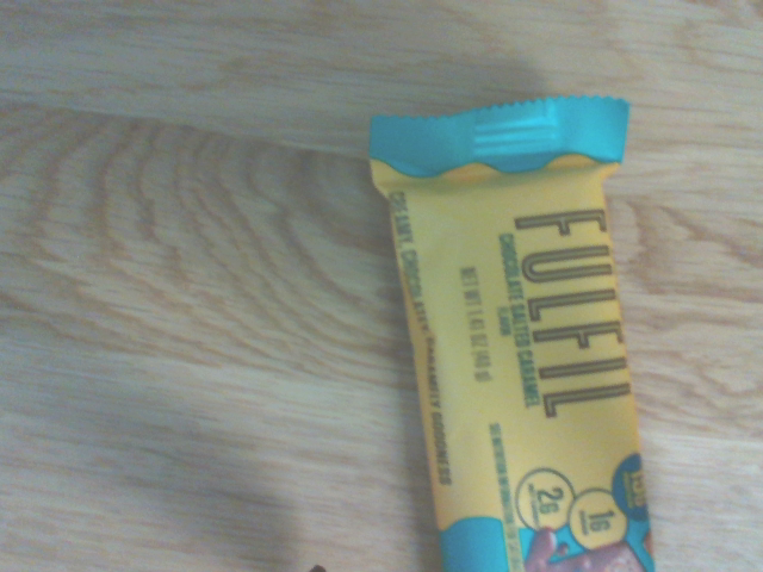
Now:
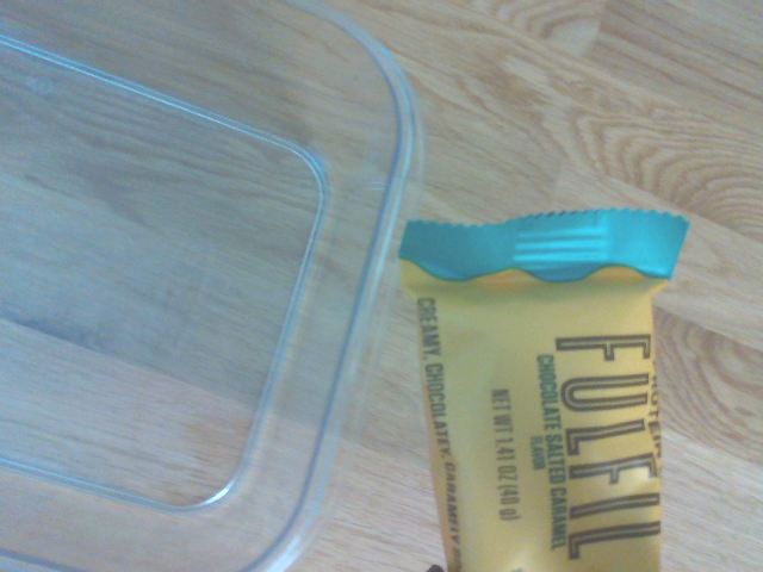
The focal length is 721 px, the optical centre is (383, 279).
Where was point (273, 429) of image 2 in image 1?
out of view
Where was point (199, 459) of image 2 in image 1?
out of view
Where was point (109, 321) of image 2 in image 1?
out of view
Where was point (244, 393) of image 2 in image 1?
out of view
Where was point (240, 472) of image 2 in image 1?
out of view
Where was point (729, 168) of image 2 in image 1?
out of view
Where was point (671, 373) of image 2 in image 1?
[244, 258]
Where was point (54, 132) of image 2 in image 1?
out of view
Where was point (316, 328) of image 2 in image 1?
out of view
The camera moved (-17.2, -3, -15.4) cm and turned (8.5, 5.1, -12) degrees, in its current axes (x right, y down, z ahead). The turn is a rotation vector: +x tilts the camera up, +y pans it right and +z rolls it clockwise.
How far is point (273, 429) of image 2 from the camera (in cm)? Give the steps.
Match in image 1: out of view, so can't triangulate
Depth ≈ 27.4 cm
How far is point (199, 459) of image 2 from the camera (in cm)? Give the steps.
Match in image 1: out of view, so can't triangulate
Depth ≈ 26.6 cm
